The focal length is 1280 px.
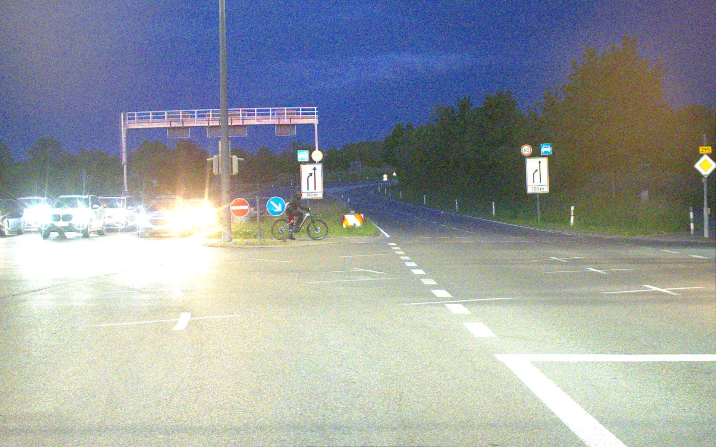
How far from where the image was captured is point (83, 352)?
1274 cm

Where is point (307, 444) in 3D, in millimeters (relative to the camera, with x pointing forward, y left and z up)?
(7973, 303, -1398)

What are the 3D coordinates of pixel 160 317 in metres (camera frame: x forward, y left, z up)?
(16.49, 2.52, -1.26)

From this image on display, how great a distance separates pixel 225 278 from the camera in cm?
2483

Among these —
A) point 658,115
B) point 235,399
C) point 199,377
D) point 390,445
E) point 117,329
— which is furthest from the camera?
point 658,115

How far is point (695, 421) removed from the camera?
883cm

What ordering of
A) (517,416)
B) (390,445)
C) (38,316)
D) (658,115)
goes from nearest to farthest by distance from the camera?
1. (390,445)
2. (517,416)
3. (38,316)
4. (658,115)

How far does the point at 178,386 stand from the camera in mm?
10377

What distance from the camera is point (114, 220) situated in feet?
170

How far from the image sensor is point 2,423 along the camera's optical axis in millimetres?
8688

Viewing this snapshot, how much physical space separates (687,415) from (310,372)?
11.5ft

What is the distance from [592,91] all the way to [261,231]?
27112mm

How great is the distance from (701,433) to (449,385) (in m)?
2.68

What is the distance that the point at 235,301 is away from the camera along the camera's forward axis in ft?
63.3

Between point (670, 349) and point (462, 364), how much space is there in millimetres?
2509

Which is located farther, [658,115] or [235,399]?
[658,115]

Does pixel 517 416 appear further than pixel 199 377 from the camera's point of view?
No

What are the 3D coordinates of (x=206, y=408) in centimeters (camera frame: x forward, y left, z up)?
(941, 110, -139)

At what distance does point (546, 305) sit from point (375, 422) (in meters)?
10.2

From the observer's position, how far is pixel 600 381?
10.8 metres

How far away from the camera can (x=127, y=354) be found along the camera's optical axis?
40.9 ft

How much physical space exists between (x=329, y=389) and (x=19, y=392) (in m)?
2.43
